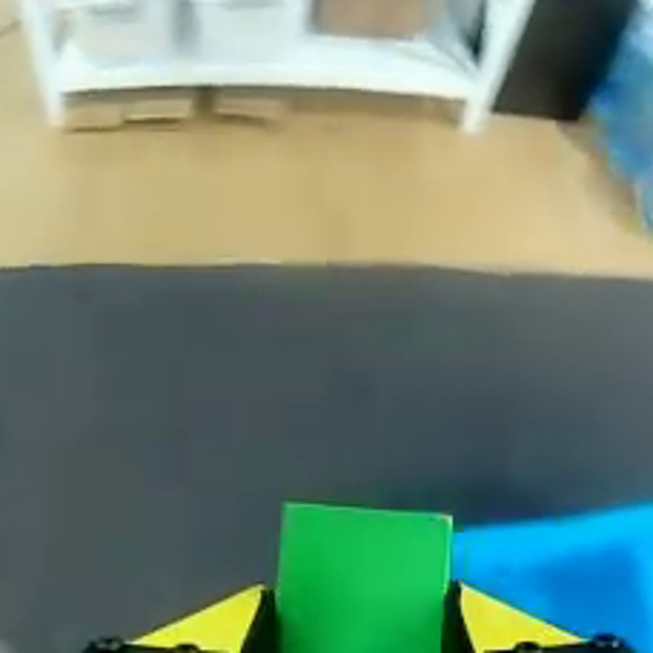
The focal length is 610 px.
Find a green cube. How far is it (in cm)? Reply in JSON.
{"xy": [368, 591], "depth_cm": 12.0}
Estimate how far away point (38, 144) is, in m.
1.299
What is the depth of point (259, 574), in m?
0.280
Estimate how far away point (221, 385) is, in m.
0.321
